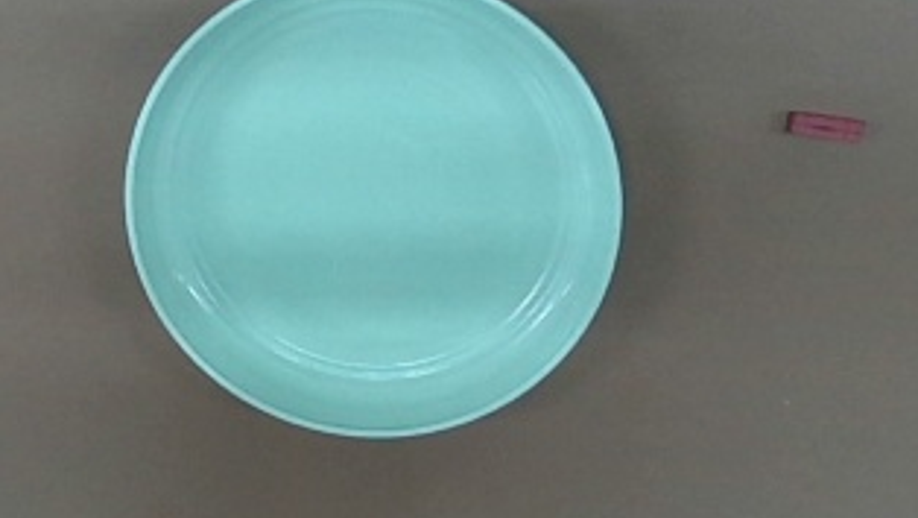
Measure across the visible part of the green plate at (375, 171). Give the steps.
Real span ≈ 19.6 cm
Edges: (127, 200), (621, 200)
Apparent span = 621 − 127 = 494 px
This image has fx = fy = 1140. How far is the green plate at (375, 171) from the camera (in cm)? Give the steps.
Distance from the camera = focal length × real span / apparent span = 1140 × 19.6 / 494 = 45.2 cm
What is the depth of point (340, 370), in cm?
49.0
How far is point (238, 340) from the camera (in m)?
0.486
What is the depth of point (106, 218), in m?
0.487
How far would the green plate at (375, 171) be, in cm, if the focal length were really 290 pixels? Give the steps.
Distance from the camera = focal length × real span / apparent span = 290 × 19.6 / 494 = 11.5 cm
